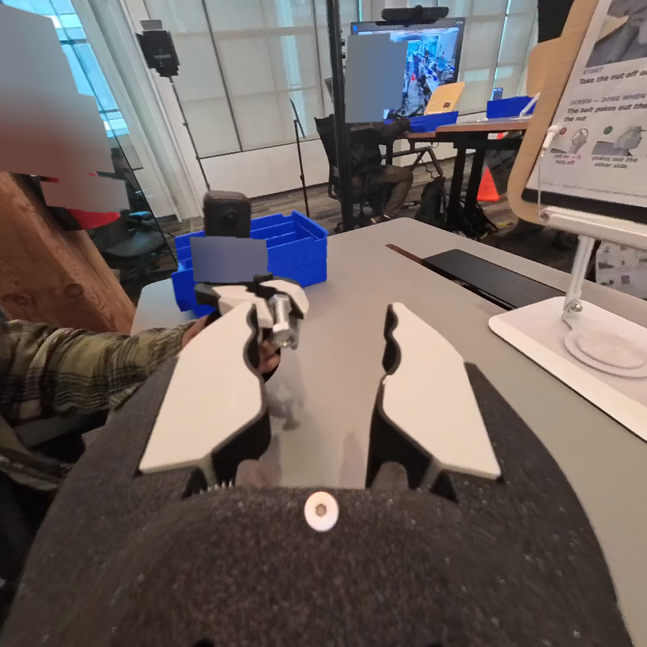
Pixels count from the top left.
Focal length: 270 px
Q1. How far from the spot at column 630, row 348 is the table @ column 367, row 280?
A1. 378 millimetres

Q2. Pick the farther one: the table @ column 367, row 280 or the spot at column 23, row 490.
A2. the table @ column 367, row 280

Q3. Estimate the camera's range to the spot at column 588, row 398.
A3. 288 millimetres

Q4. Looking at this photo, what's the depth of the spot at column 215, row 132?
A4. 4196 millimetres

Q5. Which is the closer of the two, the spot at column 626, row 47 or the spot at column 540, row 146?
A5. the spot at column 626, row 47

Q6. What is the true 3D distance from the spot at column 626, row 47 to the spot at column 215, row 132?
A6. 5170 millimetres

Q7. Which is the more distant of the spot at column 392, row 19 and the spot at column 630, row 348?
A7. the spot at column 392, row 19

